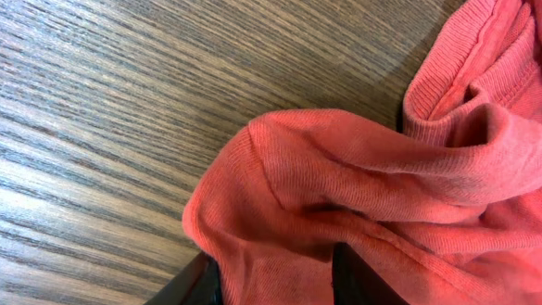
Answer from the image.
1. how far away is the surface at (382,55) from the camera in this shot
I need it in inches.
around 4.0 inches
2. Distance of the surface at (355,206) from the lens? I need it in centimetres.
around 9.5 centimetres
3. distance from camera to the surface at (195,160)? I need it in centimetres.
around 9.5 centimetres
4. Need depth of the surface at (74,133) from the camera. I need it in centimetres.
around 8.6 centimetres
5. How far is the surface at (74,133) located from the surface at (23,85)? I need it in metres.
around 0.017 metres
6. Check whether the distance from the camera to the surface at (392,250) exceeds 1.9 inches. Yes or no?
yes
